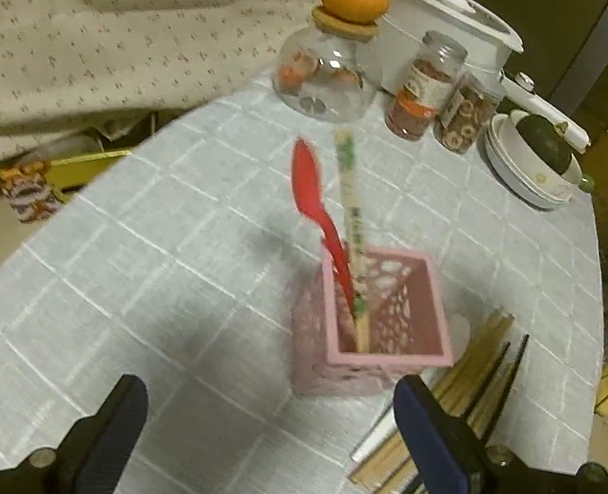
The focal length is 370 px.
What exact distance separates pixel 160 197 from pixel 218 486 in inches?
9.96

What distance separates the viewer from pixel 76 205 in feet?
0.991

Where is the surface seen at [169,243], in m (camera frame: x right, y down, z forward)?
(-0.114, -0.004, 0.305)

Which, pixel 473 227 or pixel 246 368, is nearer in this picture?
pixel 246 368

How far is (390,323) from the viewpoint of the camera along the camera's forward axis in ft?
0.878

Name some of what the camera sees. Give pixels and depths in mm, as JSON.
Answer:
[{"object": "red spoon", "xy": [316, 204], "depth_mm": 199}, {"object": "holder", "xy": [378, 320], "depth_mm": 285}, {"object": "checked worktop", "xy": [115, 289], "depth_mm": 269}]

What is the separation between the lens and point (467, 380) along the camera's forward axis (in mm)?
301

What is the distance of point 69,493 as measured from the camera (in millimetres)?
53

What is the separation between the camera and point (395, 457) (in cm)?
24.8

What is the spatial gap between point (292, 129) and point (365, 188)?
0.113 meters

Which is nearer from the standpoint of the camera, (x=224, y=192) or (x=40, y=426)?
(x=40, y=426)

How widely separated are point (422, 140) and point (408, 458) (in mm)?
404

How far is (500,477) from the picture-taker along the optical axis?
63 mm

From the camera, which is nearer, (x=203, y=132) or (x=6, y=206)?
(x=203, y=132)

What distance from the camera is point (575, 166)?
0.471 metres

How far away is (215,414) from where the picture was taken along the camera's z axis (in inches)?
9.40

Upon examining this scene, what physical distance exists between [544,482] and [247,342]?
23.9cm

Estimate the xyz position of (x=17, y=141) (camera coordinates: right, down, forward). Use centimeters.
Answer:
(-45.2, -18.6, 45.6)
